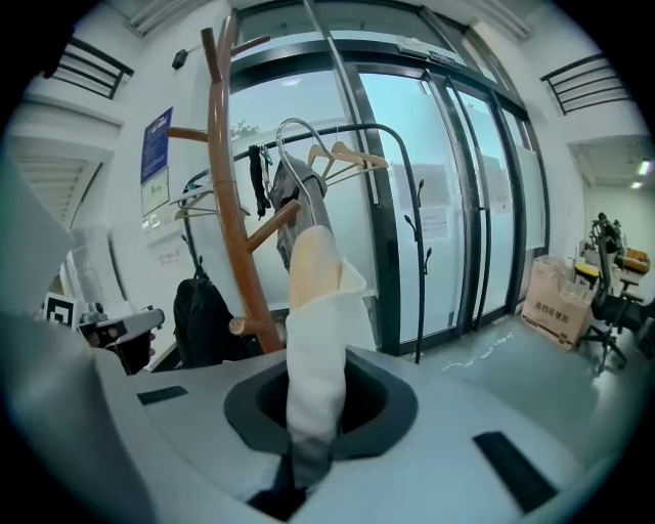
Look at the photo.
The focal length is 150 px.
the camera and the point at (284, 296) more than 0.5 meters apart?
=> yes
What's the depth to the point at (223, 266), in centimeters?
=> 82.2 centimeters
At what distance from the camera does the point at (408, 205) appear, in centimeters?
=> 90.4 centimeters
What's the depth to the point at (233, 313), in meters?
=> 0.843 meters
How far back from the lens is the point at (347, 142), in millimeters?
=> 801 millimeters
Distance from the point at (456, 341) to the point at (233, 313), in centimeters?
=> 184.0 centimeters
